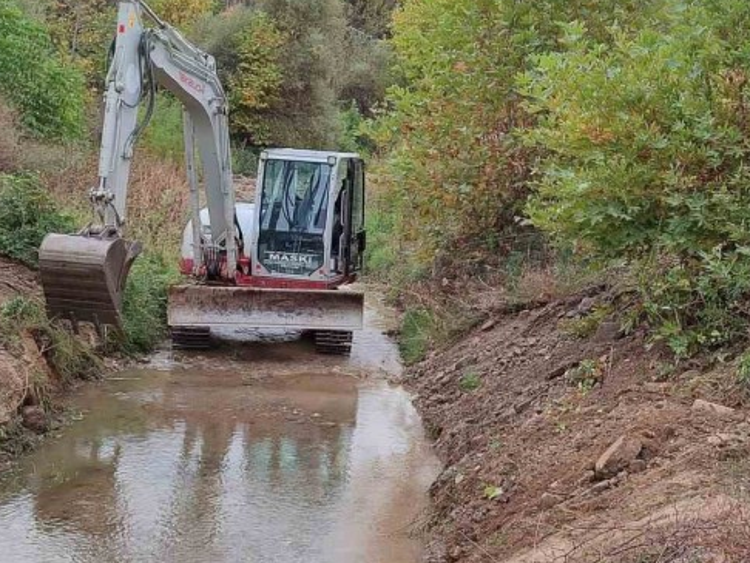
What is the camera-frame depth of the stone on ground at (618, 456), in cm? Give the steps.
Edges: (594, 476), (642, 437)
Physical size parallel to the image plane ~ 40.5 cm
Size in pixels = sqrt((642 - 594)**2 + (476 - 437)**2) = 62 px
Focal length ~ 1080 px
Depth = focal length * physical size / size in pixels = 1080 * 40.5 / 62 = 705.5 cm
